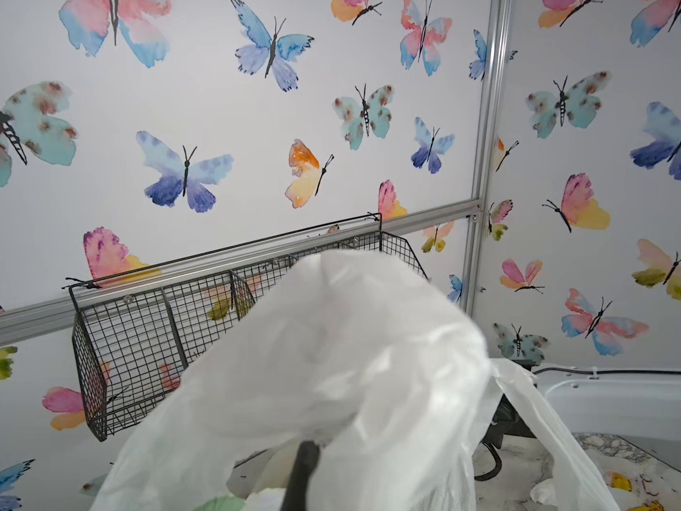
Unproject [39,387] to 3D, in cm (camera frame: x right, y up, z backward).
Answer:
(-44.5, -18.3, -42.6)

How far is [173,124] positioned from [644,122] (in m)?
0.830

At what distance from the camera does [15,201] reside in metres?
0.369

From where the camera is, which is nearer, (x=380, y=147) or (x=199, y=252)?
(x=199, y=252)

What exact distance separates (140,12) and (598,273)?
954 millimetres

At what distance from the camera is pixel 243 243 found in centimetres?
55.6

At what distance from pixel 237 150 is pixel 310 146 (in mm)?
139

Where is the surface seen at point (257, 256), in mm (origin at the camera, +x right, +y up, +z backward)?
(-149, -3, -559)

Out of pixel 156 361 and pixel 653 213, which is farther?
pixel 653 213

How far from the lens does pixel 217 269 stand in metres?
0.517

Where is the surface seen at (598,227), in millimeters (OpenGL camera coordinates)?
(549, 54, -743)

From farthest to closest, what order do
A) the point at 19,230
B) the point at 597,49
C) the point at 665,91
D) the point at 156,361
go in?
the point at 597,49, the point at 665,91, the point at 156,361, the point at 19,230

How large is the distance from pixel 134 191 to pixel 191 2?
0.835ft

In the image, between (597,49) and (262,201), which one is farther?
(597,49)

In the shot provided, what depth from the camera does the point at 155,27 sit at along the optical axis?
0.417 m

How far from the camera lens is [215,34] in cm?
46.2

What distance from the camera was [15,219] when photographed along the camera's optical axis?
37.2 cm

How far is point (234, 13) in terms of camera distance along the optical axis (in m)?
0.471

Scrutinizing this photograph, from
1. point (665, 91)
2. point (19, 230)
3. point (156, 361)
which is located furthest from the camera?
point (665, 91)

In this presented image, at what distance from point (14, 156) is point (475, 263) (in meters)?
1.001

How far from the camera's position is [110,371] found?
0.471m

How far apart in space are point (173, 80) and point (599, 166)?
2.693 feet

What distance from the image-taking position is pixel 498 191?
898 millimetres
